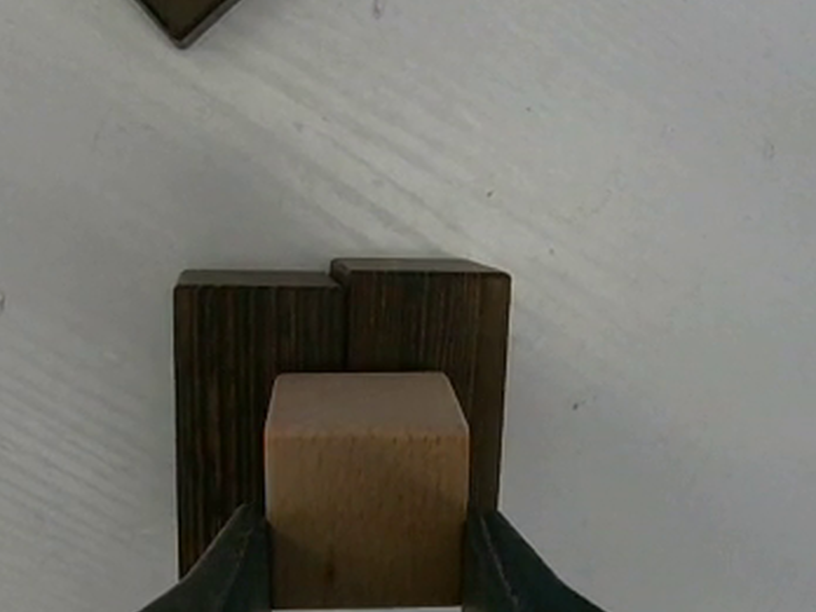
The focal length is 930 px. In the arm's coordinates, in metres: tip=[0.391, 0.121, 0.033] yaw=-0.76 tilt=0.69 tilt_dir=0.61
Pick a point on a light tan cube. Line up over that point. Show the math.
Light tan cube: pixel (366, 486)
Where the gripper would land: (375, 505)
Gap right in the image ≈ -0.004 m
Gap up in the image ≈ 0.009 m
Image right, in the arm's axes = (cos(yaw), sin(yaw)) = (cos(-0.76), sin(-0.76)) = (0.725, -0.689)
Image up, in the arm's axes = (-sin(yaw), cos(yaw)) = (0.689, 0.725)
Move = gap right · image right + gap up · image up = -0.004 · (0.725, -0.689) + 0.009 · (0.689, 0.725) = (0.003, 0.009) m
New position = tip + move = (0.391, 0.121) + (0.003, 0.009) = (0.394, 0.130) m
Distance to move = √(0.003² + 0.009²) = 0.009 m
Lined up already (within 0.02 m)? 0.009 < 0.02, so yes
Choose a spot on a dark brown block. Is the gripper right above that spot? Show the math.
Dark brown block: pixel (247, 359)
Where the gripper would land: (375, 505)
Gap right in the image ≈ -0.019 m
Gap up in the image ≈ 0.022 m
Image right, in the arm's axes = (cos(yaw), sin(yaw)) = (cos(-0.76), sin(-0.76)) = (0.725, -0.689)
Image up, in the arm's axes = (-sin(yaw), cos(yaw)) = (0.689, 0.725)
Move = gap right · image right + gap up · image up = -0.019 · (0.725, -0.689) + 0.022 · (0.689, 0.725) = (0.001, 0.029) m
New position = tip + move = (0.391, 0.121) + (0.001, 0.029) = (0.392, 0.150) m
Distance to move = √(0.001² + 0.029²) = 0.029 m
Lined up (within 0.02 m)? 0.029 ≥ 0.02, so no
